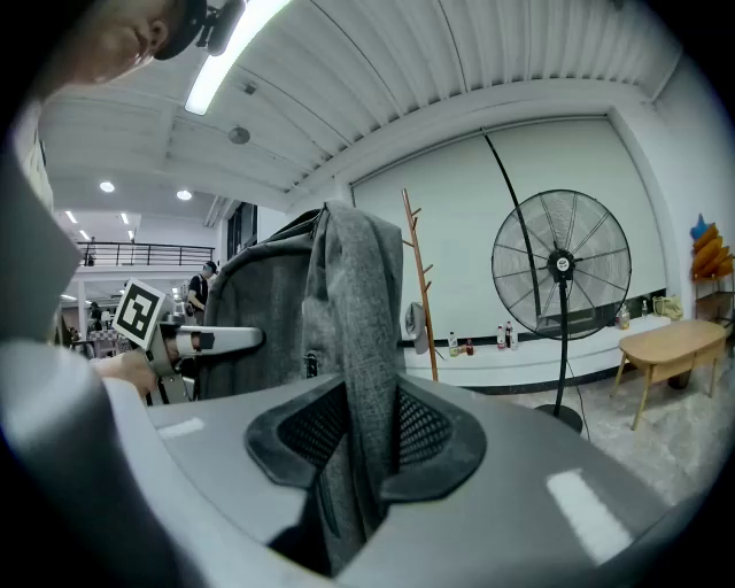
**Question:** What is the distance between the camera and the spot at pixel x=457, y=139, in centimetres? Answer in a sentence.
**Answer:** The depth of the spot at pixel x=457, y=139 is 142.7 centimetres.

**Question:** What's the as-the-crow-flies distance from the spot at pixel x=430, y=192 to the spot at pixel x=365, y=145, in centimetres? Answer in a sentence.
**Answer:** The vector from the spot at pixel x=430, y=192 to the spot at pixel x=365, y=145 has a length of 98.4 centimetres.

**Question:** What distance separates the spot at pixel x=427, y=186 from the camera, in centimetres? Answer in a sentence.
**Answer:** Looking through the camera, the spot at pixel x=427, y=186 is about 167.0 centimetres away.

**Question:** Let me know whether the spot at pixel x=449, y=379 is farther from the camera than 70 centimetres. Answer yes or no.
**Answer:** Yes

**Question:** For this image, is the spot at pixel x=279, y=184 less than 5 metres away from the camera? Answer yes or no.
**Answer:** Yes

